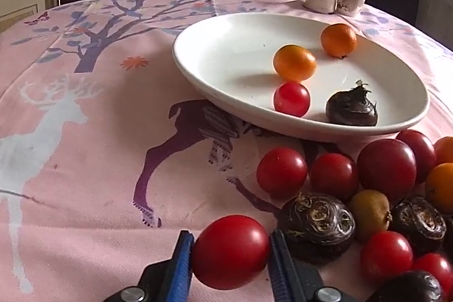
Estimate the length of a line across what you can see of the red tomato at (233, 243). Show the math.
Actual size: about 3.2 cm
Opposite edges: (219, 290), (243, 215)
Apparent size = sqrt((243 - 219)^2 + (290 - 215)^2) = 79 px
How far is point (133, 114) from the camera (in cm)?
23.5
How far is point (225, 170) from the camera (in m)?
0.196
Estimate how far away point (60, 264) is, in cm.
13.5
